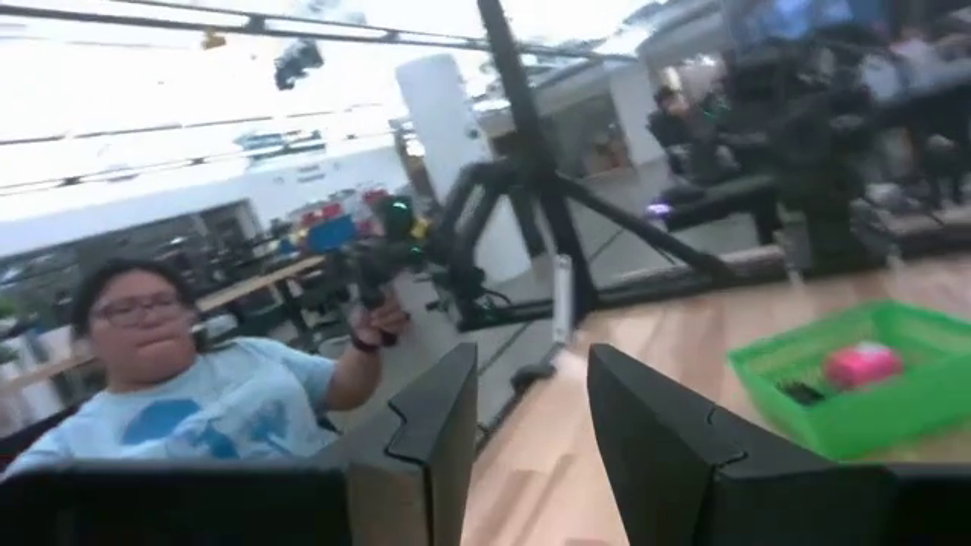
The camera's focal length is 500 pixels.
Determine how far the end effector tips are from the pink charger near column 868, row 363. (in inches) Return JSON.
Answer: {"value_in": 15.9}
